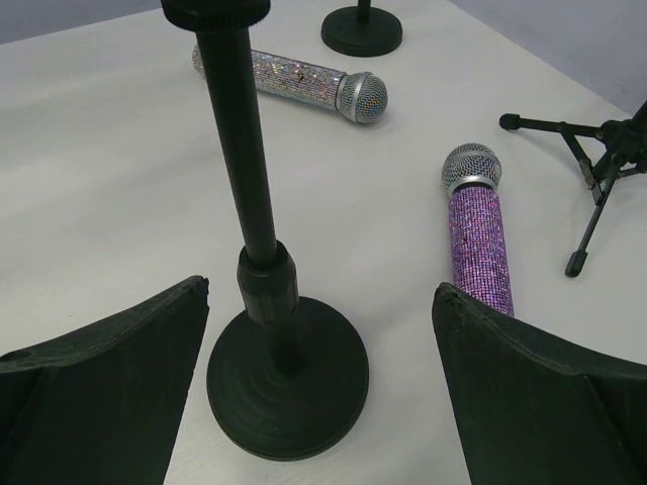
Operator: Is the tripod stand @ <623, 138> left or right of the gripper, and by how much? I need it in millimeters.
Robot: right: 247 mm
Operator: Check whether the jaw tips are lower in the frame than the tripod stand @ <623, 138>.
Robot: yep
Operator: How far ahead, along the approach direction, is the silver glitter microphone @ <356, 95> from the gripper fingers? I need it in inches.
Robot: 11.0 in
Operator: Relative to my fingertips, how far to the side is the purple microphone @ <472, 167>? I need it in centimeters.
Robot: right: 12.5 cm
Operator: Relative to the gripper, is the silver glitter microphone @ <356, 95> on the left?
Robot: nope
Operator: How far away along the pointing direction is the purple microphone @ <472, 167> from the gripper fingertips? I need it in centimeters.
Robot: 17.7 cm
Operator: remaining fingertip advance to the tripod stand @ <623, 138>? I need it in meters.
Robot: 0.190 m
